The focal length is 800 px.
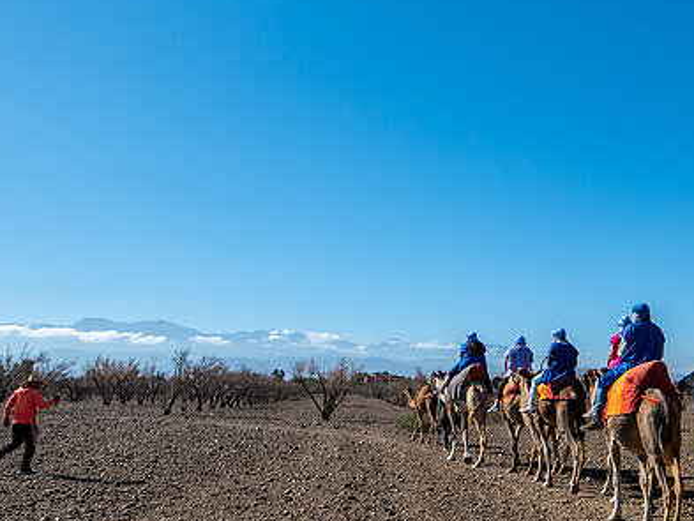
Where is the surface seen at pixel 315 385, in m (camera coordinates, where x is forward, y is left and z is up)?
(55.83, 1.23, -8.57)

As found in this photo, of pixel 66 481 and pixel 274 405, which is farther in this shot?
pixel 274 405

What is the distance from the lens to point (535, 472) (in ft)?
51.8

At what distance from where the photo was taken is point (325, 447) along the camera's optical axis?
21.0 m

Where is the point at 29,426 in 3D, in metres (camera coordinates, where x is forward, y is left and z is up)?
(17.47, 5.56, -3.19)

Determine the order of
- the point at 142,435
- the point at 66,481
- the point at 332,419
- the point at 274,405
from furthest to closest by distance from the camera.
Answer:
the point at 274,405, the point at 332,419, the point at 142,435, the point at 66,481

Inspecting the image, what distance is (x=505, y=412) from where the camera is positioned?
1695cm

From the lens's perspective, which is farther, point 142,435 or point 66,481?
point 142,435

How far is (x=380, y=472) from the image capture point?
15.7m

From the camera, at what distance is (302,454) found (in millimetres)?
19484

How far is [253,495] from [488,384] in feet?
19.9

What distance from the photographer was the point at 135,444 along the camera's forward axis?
2274cm

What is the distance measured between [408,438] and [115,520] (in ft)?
46.0

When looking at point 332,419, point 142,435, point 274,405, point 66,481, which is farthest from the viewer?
point 274,405

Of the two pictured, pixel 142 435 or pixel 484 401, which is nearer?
pixel 484 401

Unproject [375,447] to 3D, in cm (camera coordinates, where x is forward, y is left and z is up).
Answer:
(2085, -100, -482)

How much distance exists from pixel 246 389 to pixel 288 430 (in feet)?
67.3

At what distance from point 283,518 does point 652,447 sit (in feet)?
16.5

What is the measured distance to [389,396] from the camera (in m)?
51.3

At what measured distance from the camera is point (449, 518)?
1092cm

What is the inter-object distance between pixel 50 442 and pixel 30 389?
6.47 metres

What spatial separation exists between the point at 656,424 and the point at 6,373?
137ft

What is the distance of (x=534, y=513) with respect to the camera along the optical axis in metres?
11.2
